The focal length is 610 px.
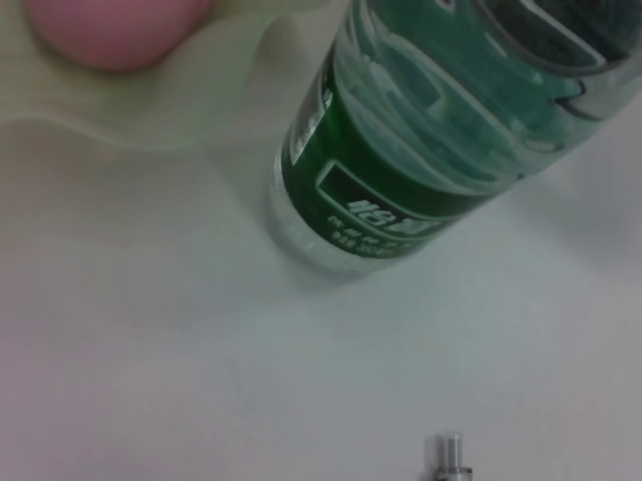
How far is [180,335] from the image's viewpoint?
198 millimetres

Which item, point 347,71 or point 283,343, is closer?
point 347,71

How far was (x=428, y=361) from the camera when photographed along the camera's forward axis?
218 millimetres

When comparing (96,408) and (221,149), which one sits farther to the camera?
(221,149)

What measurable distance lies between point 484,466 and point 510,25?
0.16 m

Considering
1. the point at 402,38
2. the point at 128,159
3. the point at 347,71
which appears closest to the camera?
the point at 402,38

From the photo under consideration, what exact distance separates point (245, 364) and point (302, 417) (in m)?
0.03

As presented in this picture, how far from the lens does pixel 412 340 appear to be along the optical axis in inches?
8.63

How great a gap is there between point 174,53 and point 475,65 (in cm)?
12.6

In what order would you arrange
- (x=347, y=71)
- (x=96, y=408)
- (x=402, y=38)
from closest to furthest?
(x=402, y=38) < (x=347, y=71) < (x=96, y=408)

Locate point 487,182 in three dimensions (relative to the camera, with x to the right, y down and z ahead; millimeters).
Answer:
(38, -13, 136)

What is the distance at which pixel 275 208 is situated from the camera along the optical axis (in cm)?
20.8

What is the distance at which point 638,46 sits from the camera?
10.5 centimetres

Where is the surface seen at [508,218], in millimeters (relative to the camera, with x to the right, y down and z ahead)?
(78, -10, 247)

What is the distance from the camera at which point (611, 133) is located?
27.7 cm

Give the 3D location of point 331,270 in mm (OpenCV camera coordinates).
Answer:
(6, 10, 219)

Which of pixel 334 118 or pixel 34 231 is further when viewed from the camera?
pixel 34 231

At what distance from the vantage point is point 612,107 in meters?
0.12

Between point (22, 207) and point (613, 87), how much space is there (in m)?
0.17

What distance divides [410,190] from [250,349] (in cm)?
8.7

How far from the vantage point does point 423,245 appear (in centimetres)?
18.7

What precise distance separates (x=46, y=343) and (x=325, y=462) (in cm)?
9.5

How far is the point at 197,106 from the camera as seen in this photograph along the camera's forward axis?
0.19m
